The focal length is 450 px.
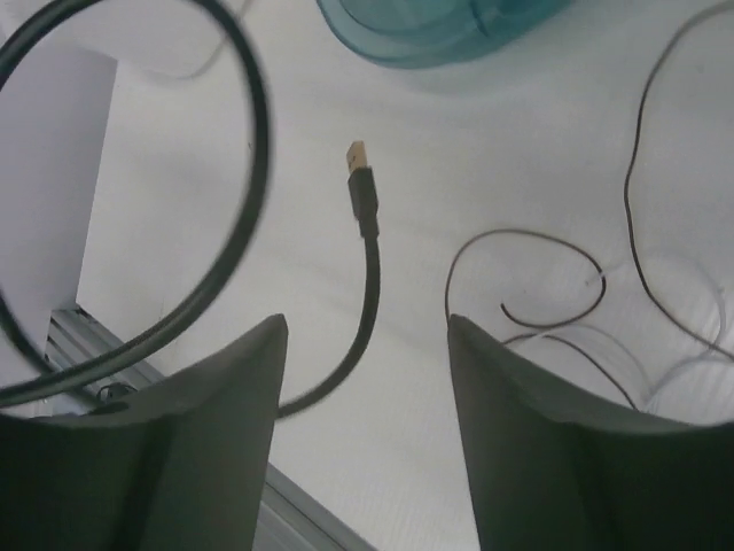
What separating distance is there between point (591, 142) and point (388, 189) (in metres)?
0.14

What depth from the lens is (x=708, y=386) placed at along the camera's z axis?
23.0cm

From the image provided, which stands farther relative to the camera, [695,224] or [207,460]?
[695,224]

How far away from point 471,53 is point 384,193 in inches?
4.93

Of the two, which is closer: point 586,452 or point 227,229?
point 586,452

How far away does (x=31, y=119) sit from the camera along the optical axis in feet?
1.89

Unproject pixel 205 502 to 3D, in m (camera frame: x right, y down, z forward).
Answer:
(-0.029, 0.039, 0.078)

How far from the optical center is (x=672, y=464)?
0.04m

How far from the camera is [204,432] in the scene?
0.254ft

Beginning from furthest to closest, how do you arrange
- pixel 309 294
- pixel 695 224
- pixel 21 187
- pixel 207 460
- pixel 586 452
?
pixel 21 187 → pixel 309 294 → pixel 695 224 → pixel 207 460 → pixel 586 452

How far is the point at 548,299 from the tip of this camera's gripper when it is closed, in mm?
168

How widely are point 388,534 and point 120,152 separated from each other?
1.775 ft

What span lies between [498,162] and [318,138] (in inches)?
6.35

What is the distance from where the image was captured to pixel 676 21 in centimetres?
24.2

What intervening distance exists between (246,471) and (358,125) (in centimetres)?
30.7

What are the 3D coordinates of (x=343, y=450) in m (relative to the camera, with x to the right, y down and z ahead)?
(-0.020, 0.136, 0.360)

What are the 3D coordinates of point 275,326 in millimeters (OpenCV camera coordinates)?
(-28, 14, 137)

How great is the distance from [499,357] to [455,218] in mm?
216

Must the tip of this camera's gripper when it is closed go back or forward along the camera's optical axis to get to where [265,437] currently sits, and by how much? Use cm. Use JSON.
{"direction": "back", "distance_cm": 2.8}

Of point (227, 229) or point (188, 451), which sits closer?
point (188, 451)

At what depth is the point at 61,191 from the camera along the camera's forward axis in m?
0.63

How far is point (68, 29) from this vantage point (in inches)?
13.80

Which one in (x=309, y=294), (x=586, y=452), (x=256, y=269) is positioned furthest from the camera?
(x=256, y=269)

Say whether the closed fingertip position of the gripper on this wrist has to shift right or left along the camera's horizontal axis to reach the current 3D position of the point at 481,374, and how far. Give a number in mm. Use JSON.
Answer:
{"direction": "right", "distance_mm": 28}

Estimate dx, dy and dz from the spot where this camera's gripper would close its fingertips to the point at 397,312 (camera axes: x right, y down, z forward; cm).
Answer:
(2.3, 0.6, 18.5)

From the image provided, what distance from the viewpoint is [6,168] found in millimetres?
572

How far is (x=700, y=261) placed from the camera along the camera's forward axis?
233mm
